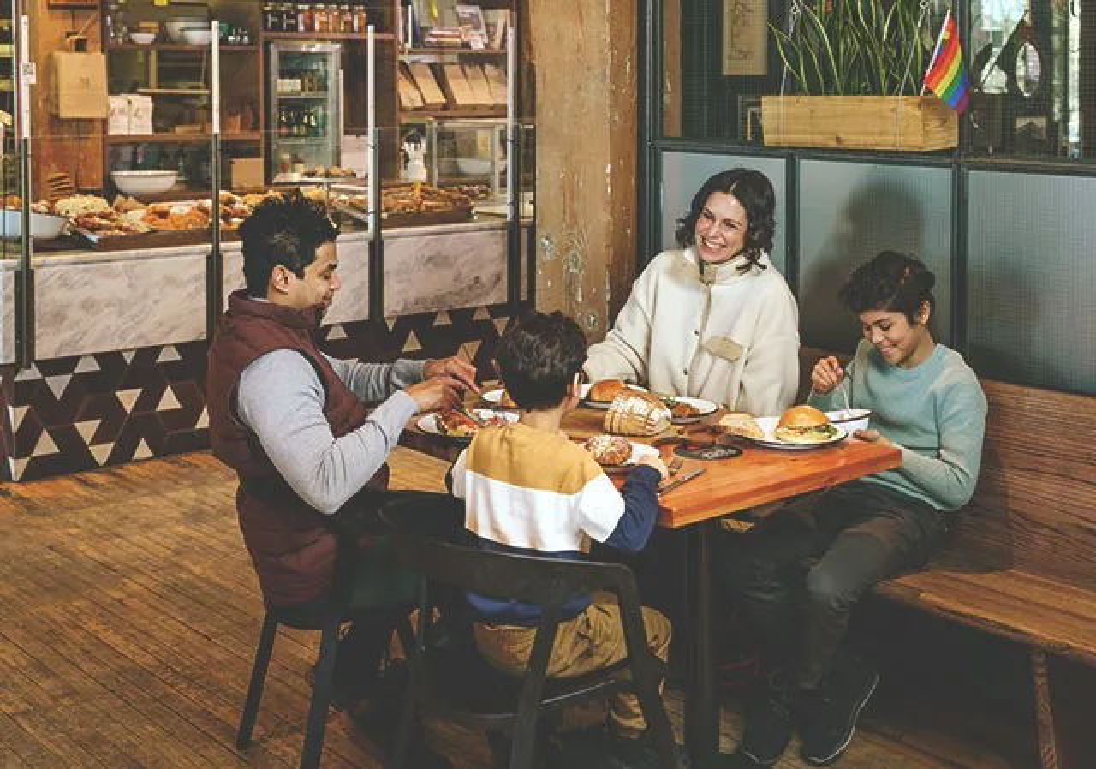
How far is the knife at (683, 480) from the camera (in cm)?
323.8
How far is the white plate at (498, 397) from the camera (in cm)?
402.0
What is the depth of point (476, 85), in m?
8.867
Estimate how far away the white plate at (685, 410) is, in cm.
391.6
